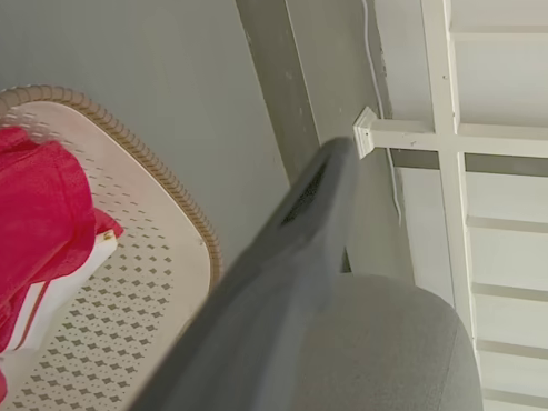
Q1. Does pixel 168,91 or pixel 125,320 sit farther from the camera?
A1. pixel 168,91

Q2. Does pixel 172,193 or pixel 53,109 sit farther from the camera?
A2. pixel 172,193

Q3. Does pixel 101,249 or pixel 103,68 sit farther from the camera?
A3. pixel 103,68

